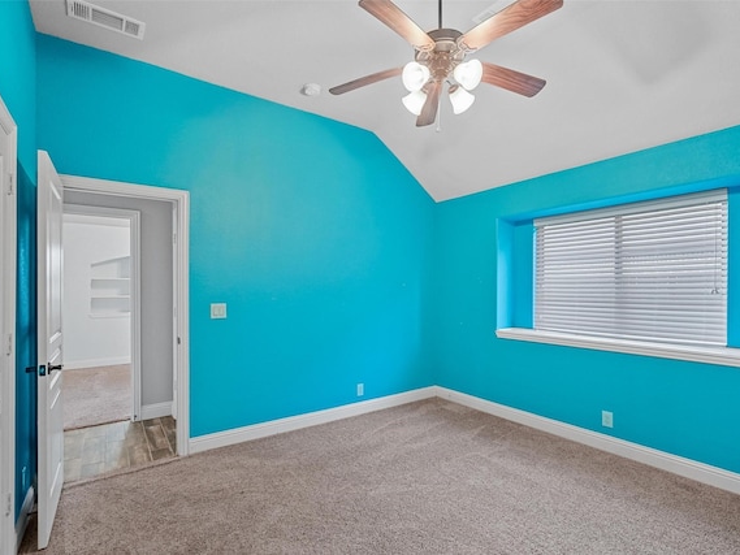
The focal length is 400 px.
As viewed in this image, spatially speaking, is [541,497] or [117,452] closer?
[541,497]

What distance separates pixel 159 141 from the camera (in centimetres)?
301

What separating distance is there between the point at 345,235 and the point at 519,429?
2.47m

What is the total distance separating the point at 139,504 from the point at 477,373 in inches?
126

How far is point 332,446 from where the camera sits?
330 cm

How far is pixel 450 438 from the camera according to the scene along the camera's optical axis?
11.4 ft

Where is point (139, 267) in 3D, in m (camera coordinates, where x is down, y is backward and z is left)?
(-0.11, -4.04, 2.35)

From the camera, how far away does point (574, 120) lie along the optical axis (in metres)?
3.06

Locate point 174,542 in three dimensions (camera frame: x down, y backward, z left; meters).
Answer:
(1.40, -2.10, 1.03)

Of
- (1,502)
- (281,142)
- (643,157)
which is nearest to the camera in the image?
(1,502)

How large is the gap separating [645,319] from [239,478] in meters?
3.36

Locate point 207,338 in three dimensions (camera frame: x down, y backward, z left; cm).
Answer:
(50, -321, 132)

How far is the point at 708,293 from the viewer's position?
293cm

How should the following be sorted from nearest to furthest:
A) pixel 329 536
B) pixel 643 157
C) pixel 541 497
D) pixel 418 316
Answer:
pixel 329 536
pixel 541 497
pixel 643 157
pixel 418 316

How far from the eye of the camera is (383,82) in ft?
10.6

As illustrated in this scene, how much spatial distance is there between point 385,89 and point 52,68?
2376 mm

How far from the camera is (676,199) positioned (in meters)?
3.05

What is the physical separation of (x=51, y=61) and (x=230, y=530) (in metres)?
3.17

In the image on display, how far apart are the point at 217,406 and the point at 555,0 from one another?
132 inches

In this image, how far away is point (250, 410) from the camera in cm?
342

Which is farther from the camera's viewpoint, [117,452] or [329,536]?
[117,452]

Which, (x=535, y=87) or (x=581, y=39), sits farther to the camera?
(x=581, y=39)

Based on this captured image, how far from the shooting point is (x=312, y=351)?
3777mm
